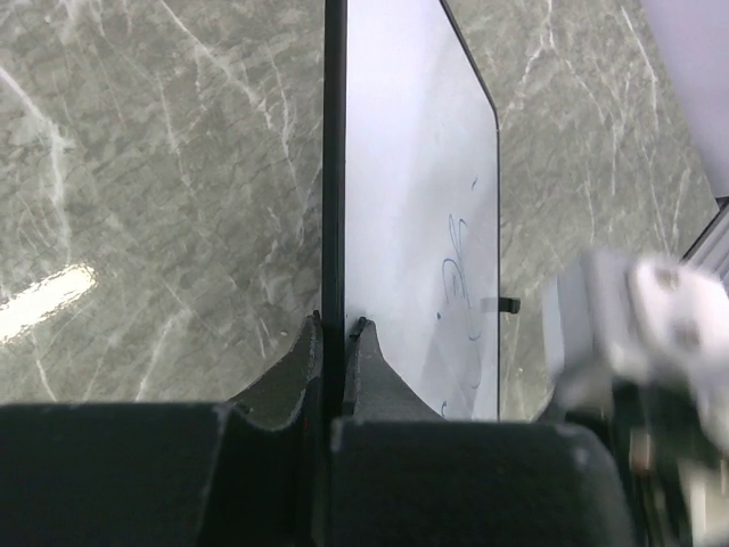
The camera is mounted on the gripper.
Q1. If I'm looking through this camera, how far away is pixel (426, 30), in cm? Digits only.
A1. 21.8

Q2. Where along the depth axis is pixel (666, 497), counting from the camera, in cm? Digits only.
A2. 13.3

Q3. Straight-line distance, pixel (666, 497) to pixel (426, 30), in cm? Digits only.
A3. 21.5

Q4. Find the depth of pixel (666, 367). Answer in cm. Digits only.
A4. 9.7

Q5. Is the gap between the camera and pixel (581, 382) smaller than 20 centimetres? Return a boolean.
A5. true

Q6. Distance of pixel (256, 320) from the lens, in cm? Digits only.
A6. 32.5

